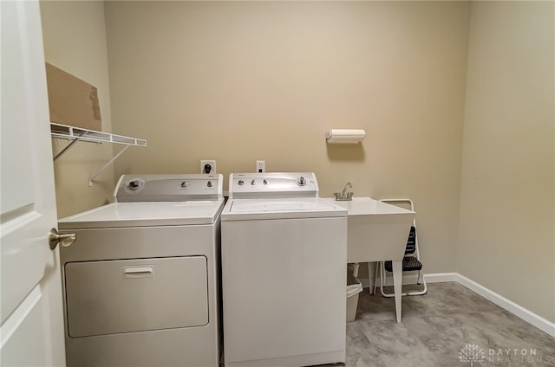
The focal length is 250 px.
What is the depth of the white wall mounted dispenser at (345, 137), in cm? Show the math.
Opposite edges: (325, 136), (365, 136)
Actual span ≈ 32.1 cm
Span in the image = 365 - 325 = 40 px
Distance = focal length * actual span / span in the image = 250 * 32.1 / 40 = 200.6 cm
